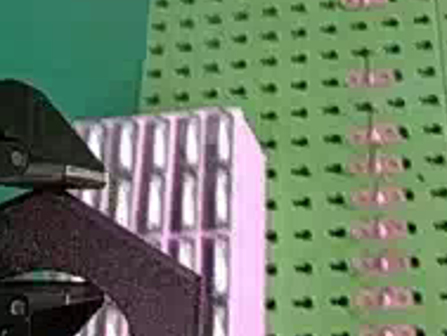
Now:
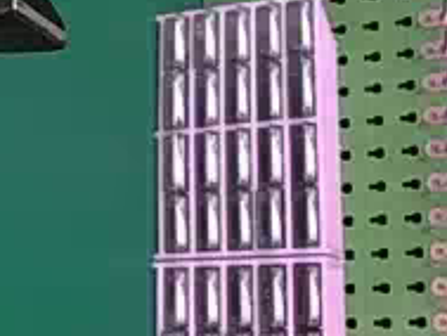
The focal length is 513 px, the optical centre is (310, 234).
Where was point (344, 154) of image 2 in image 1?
[269, 269]
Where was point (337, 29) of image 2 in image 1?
[266, 144]
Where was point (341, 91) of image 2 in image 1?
[269, 204]
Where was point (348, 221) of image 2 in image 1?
out of view
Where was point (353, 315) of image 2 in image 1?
out of view
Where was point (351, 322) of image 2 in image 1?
out of view
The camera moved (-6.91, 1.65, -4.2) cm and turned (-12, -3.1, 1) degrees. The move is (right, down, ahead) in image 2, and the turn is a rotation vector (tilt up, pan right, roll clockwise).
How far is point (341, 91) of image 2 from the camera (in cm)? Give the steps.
In image 1: (269, 204)
Lens distortion: small
Without the rotation = (269, 204) rotated by (12, 3.1, -1) degrees = (295, 94)
Disparity in x = 295 − 341 = -46 px
Pixels from centre = 295 − 310 = -15 px
Depth = (focal length × move right − pixels from centre × move ahead) ÷ disparity = (513 × (-6.91) − (-15) × (-4.2)) ÷ (-46) = (-3544.83 − 63) ÷ (-46) = -3607.83 ÷ (-46) = 78.4 cm
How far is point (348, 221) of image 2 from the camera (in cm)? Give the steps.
In image 1: out of view, so can't triangulate
Depth by eye ≈ 77.8 cm
